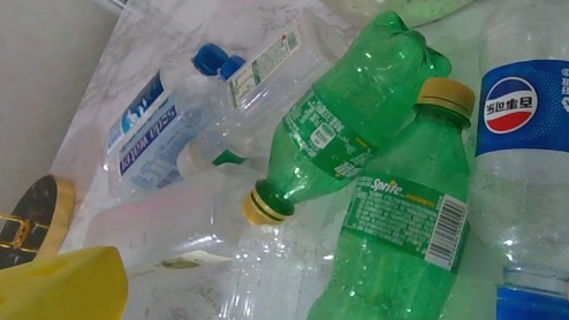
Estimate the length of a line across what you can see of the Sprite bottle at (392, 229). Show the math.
Actual size ≈ 5.5 cm
Edges: (346, 217), (461, 247)
Size in the image = √((461 − 346)² + (247 − 217)²) = 119 px
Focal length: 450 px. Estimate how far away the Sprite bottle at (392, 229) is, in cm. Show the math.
Distance from the camera = focal length × actual size ÷ size in the image = 450 × 5.5 ÷ 119 = 20.8 cm
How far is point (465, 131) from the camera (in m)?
0.247
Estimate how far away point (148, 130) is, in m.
0.392
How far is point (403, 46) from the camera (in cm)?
25.7
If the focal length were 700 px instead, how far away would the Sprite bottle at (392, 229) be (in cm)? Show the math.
Distance from the camera = focal length × actual size ÷ size in the image = 700 × 5.5 ÷ 119 = 32.4 cm
